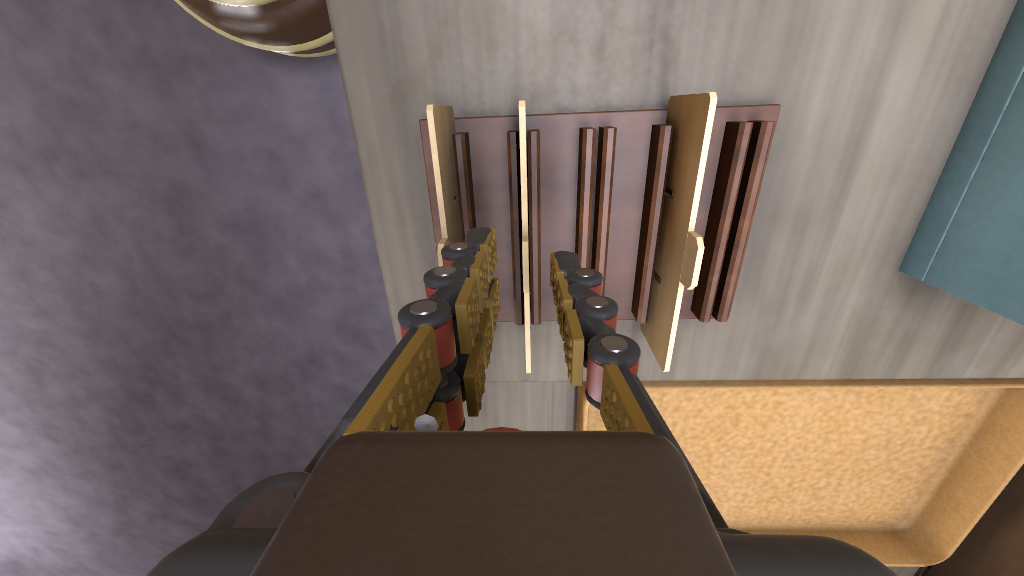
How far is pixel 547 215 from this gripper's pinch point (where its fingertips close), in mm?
89

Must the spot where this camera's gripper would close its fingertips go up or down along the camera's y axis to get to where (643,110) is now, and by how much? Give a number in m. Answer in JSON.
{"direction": "up", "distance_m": 0.101}

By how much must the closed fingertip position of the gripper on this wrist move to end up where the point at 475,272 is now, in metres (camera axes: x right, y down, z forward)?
(-0.018, -0.005, -0.037)

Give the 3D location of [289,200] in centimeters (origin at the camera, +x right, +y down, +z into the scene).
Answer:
(-62.2, -24.5, 104.3)

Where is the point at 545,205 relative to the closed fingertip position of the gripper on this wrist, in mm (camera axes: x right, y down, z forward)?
(16, -52, 71)

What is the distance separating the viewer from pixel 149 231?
1.10 m

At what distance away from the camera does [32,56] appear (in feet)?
2.99

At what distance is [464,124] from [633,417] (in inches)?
7.65

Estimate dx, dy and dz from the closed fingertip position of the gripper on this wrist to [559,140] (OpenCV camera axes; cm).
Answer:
(2.3, -8.7, 5.4)

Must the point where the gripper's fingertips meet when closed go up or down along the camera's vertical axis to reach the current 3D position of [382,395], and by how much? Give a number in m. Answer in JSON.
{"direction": "down", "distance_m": 0.022}

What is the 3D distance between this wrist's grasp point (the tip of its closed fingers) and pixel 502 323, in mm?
123

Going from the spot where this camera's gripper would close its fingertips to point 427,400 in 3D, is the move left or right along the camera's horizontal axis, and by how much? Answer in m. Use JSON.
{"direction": "left", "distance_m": 0.027}

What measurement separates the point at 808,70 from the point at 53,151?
163.4 cm

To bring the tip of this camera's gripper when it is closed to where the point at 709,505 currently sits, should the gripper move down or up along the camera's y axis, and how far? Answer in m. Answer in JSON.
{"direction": "down", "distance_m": 0.041}

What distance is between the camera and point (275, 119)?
95.3 centimetres

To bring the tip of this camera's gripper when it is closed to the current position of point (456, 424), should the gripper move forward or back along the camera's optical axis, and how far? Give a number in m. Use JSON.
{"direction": "back", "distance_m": 0.051}

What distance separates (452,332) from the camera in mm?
108

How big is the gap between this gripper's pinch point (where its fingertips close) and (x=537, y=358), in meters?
0.14

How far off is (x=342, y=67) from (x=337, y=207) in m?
0.92

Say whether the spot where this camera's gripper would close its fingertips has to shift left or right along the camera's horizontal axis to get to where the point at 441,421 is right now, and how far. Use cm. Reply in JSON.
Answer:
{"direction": "left", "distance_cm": 2.5}
